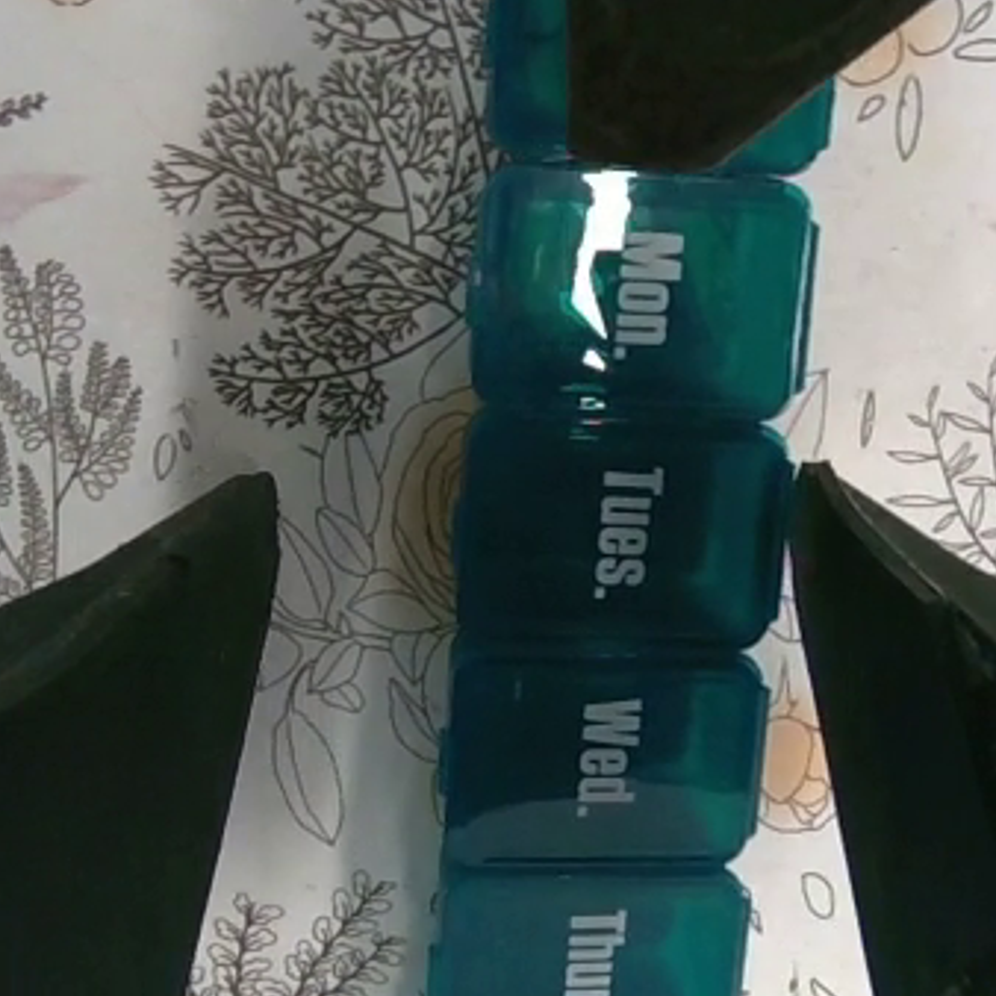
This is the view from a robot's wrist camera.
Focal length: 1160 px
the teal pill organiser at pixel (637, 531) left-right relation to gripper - right
